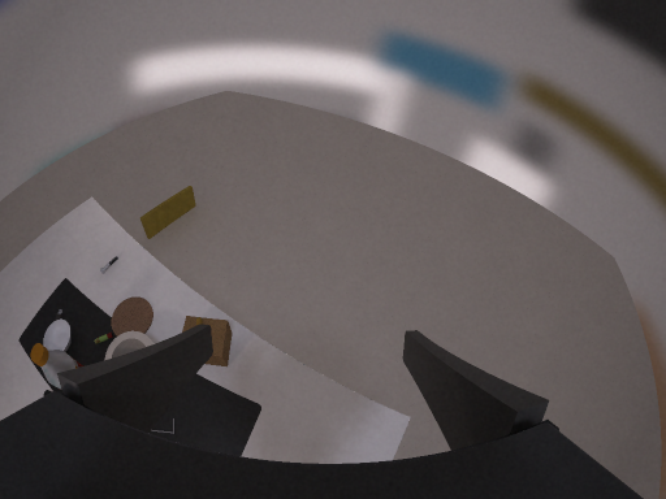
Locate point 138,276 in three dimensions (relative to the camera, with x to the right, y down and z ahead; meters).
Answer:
(-0.431, 0.059, 0.477)

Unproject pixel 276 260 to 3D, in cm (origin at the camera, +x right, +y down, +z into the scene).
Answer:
(-38.6, 7.5, 178.2)

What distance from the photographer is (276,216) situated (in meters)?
2.109

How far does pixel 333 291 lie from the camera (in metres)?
1.678

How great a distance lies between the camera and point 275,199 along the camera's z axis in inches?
89.31

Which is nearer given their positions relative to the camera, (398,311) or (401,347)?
(401,347)

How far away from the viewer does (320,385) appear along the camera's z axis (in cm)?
40.4

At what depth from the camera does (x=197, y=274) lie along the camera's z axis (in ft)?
5.172

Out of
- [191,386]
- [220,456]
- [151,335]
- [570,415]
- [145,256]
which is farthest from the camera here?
[570,415]

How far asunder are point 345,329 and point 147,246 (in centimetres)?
154.7

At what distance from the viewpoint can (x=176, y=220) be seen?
189.1 centimetres

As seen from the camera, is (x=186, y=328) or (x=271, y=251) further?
(x=271, y=251)

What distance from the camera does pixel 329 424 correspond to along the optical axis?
0.357 meters

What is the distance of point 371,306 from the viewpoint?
1.644 m

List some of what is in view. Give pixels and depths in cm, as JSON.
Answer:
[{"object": "battery", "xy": [104, 338], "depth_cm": 35.3}, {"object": "box", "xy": [219, 338], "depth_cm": 38.0}, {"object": "bottle", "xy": [57, 360], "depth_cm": 20.2}, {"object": "coaster", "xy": [132, 316], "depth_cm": 40.6}, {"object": "bowl", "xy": [57, 335], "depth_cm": 31.6}]

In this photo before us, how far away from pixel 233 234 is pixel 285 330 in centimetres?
87.2

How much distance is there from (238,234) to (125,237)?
1365 millimetres

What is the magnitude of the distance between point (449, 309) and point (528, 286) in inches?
42.62
